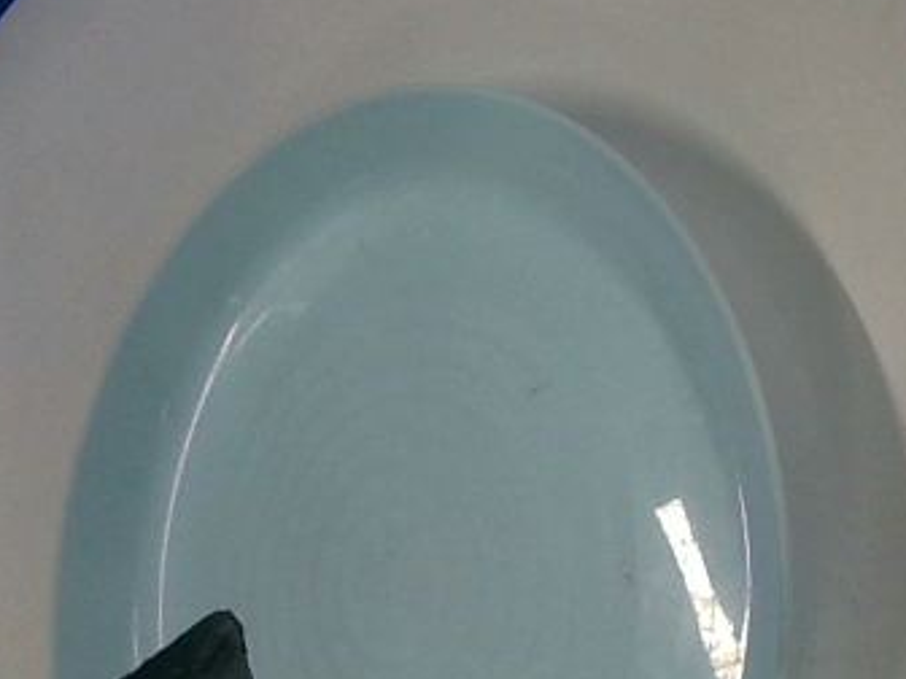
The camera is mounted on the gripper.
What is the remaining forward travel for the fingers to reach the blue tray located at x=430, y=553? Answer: The blue tray located at x=430, y=553: 8.7 cm.
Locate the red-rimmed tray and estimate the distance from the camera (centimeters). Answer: I can't answer that: there isn't a red-rimmed tray in the photo.
